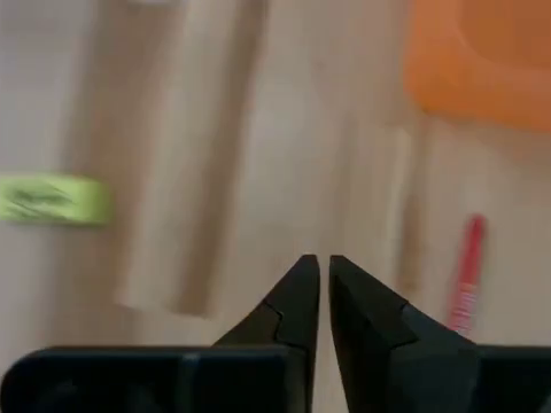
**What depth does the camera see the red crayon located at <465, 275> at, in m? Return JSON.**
{"value_m": 0.193}

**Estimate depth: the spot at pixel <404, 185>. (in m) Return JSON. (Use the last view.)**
{"value_m": 0.195}

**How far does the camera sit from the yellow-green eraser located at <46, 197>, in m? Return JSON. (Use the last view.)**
{"value_m": 0.185}

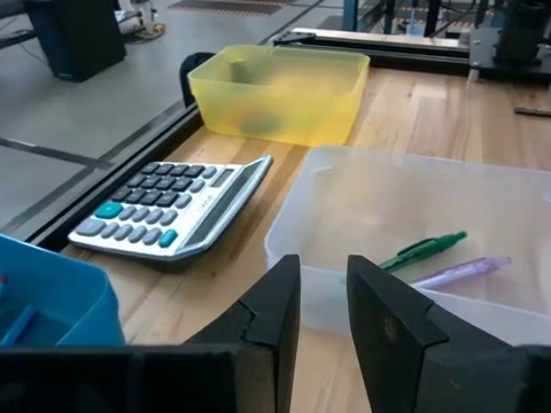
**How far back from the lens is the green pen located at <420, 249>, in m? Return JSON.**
{"value_m": 0.269}

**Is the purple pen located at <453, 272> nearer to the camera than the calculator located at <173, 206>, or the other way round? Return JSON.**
{"value": "purple pen"}

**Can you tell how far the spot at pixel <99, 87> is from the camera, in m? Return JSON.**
{"value_m": 2.923}

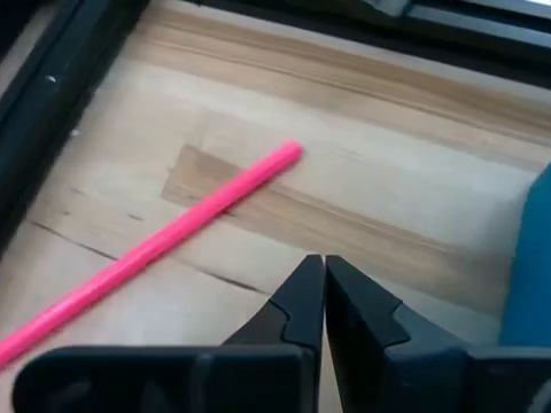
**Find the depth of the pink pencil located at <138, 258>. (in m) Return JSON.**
{"value_m": 0.143}

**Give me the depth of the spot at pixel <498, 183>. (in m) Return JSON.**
{"value_m": 0.134}

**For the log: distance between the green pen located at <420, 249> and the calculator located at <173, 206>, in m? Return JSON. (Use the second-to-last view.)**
{"value_m": 0.197}

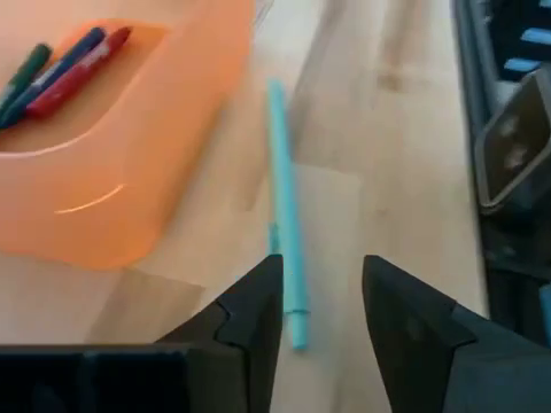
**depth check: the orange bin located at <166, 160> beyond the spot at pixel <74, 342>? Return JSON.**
{"value": true}

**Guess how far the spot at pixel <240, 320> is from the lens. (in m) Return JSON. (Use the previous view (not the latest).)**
{"value_m": 0.133}

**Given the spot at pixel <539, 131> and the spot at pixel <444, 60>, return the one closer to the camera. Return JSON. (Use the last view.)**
{"value": "spot at pixel <539, 131>"}

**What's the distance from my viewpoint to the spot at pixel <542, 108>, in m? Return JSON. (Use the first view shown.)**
{"value_m": 0.202}

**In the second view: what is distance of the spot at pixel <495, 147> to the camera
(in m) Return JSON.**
{"value_m": 0.389}

